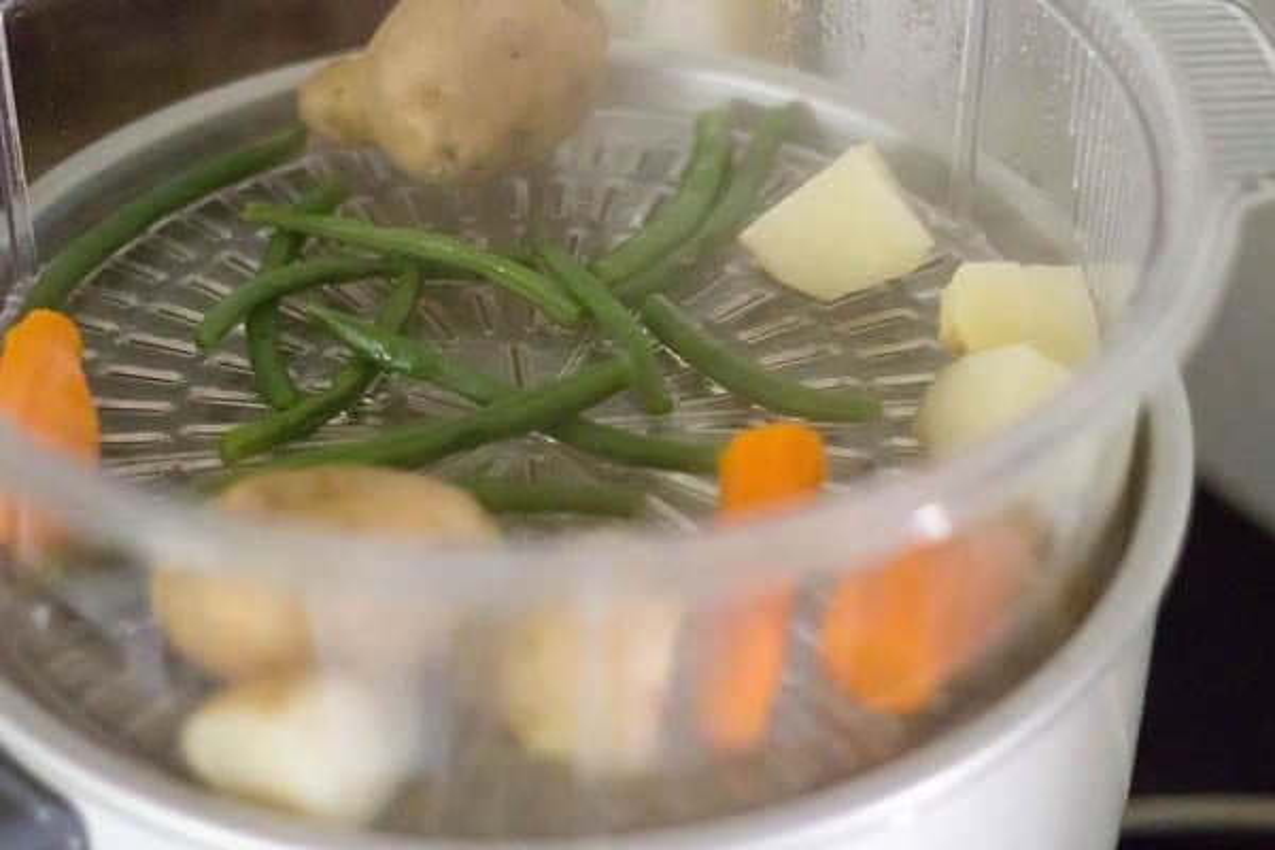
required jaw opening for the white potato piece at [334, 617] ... 0.036 m.
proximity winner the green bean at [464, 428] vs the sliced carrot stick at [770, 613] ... The sliced carrot stick.
